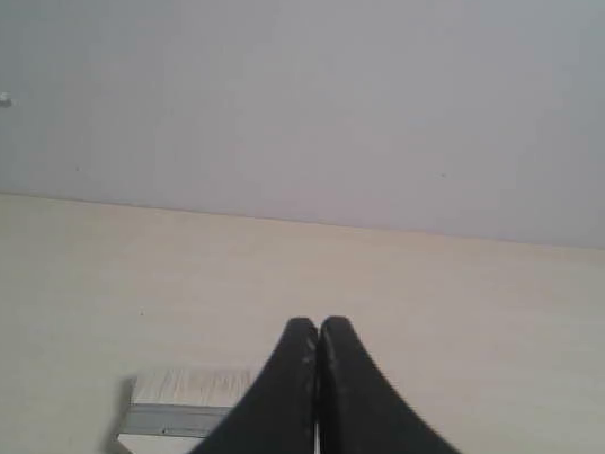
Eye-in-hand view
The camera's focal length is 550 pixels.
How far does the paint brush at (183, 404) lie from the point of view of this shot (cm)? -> Around 41.5 centimeters
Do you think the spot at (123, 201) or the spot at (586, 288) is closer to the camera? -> The spot at (586, 288)
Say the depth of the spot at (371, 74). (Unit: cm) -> Around 61.8 centimeters
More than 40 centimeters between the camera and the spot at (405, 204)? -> Yes
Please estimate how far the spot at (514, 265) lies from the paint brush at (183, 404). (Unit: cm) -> Around 41.0 centimeters
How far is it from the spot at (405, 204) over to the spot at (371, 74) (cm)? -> Around 16.7 centimeters
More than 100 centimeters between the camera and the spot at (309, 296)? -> No
